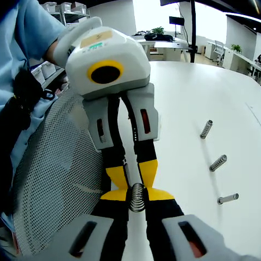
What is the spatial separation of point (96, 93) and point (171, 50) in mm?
2908

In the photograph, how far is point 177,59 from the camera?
2253mm

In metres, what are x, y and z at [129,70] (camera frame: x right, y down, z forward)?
(-0.001, -0.047, 0.081)

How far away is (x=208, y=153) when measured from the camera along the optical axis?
224 mm

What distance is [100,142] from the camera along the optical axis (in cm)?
12.3

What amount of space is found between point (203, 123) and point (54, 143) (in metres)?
0.368

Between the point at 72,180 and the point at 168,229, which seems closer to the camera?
the point at 168,229

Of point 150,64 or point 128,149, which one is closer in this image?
point 128,149

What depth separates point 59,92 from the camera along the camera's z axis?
1.417 meters

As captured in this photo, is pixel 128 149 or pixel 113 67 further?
pixel 128 149

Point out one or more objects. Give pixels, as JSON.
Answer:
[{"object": "bare pin", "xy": [228, 199]}, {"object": "mesh chair", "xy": [55, 180]}]

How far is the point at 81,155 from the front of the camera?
0.746 feet

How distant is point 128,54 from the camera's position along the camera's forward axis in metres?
0.065

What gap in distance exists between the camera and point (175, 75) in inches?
19.06

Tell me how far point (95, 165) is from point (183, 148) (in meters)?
0.207

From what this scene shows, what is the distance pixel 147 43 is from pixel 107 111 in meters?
2.064

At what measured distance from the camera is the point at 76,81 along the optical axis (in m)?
0.080

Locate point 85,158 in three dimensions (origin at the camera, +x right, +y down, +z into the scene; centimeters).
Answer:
(-10.0, 5.9, 23.5)
